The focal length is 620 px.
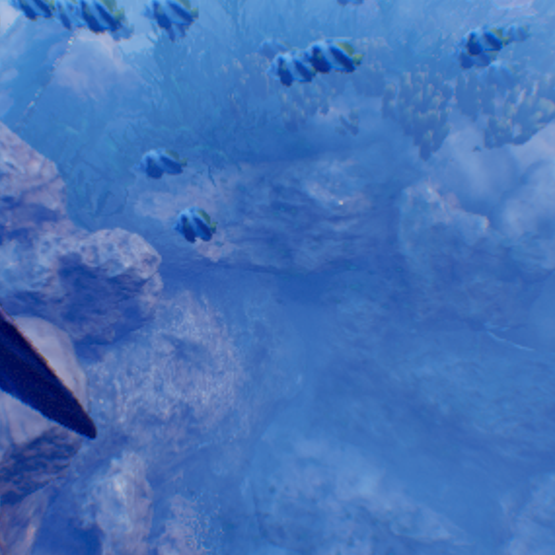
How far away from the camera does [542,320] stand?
442 inches

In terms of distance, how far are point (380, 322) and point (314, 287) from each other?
1482 mm

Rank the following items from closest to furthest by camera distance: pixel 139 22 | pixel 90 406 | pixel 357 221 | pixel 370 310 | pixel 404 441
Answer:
pixel 90 406, pixel 357 221, pixel 370 310, pixel 404 441, pixel 139 22

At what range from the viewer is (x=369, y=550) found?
40.9ft

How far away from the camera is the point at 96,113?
1304cm

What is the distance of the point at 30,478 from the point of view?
679 centimetres

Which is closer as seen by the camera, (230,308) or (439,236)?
(439,236)

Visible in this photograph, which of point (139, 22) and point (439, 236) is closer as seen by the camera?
point (439, 236)

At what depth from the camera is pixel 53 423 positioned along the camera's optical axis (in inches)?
259

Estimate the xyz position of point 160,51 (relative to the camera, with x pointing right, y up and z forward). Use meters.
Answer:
(-2.42, 4.57, 12.43)

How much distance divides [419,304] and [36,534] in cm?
716

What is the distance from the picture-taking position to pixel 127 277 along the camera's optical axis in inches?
320

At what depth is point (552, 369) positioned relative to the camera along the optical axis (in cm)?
1102

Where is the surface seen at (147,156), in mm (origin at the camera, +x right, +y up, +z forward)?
(-1870, 1697, 8622)

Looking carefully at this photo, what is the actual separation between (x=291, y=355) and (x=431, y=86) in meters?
5.71

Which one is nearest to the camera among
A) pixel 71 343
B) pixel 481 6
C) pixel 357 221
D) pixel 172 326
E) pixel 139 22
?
pixel 71 343

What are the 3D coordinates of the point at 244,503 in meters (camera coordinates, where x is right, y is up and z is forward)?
(-0.84, -5.25, 14.45)

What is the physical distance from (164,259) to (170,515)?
4.29 meters

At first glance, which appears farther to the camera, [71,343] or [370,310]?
[370,310]

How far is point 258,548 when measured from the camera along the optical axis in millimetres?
16827

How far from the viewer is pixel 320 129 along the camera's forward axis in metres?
12.0

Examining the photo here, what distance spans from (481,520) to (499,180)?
255 inches

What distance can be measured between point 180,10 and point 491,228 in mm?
6159
